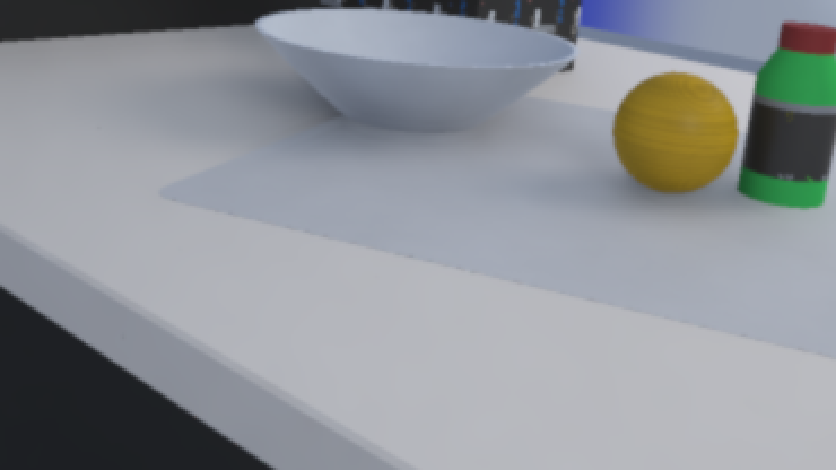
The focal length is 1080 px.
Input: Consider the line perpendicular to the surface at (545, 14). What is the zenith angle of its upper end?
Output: 90 deg
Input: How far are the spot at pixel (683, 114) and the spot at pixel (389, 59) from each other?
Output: 27.8 cm
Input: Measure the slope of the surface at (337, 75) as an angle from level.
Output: 43 deg
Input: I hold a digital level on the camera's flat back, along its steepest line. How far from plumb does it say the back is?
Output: 20 deg
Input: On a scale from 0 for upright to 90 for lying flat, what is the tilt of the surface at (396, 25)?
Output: 45 deg
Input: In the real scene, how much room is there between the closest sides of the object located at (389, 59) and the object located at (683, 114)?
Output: 5.7 cm
